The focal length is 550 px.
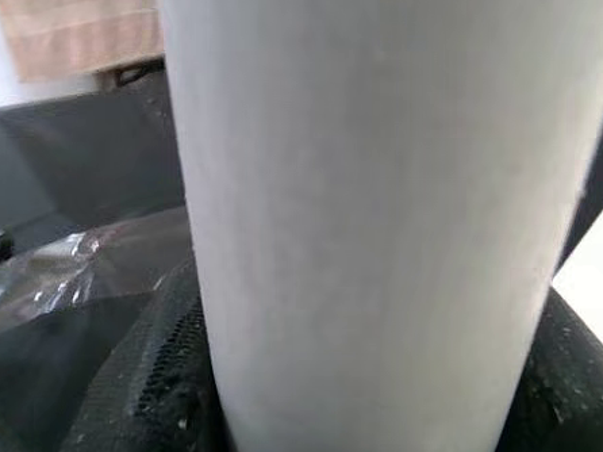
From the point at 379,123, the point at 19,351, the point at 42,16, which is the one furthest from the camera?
the point at 42,16

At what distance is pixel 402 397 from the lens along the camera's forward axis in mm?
54

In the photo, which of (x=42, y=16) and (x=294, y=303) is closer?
(x=294, y=303)

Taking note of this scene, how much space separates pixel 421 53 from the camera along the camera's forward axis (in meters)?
0.044

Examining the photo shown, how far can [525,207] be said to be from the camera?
0.054m

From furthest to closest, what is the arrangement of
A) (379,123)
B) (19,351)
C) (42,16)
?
1. (42,16)
2. (19,351)
3. (379,123)

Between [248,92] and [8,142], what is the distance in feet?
1.353

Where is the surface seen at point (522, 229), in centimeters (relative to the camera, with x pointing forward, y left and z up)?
(5.6, -2.2, 0.0)

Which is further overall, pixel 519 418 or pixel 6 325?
pixel 6 325

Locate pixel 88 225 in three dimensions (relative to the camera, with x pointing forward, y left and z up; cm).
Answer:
(32.2, 12.5, 0.0)

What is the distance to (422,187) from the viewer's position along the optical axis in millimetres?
51

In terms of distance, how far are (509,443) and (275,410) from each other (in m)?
0.027

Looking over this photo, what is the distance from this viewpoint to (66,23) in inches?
38.39

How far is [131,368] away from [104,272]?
0.239m

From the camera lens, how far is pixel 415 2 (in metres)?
0.042

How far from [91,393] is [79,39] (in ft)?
3.562

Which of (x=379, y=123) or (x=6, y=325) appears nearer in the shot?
(x=379, y=123)

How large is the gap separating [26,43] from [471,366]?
1.087 meters

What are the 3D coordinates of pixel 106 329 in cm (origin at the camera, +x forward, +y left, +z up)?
(25.7, 9.1, -4.8)

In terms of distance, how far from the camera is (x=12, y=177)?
365 mm

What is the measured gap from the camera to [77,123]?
42.1 cm

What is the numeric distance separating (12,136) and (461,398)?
430 mm

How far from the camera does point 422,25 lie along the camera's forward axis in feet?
0.141
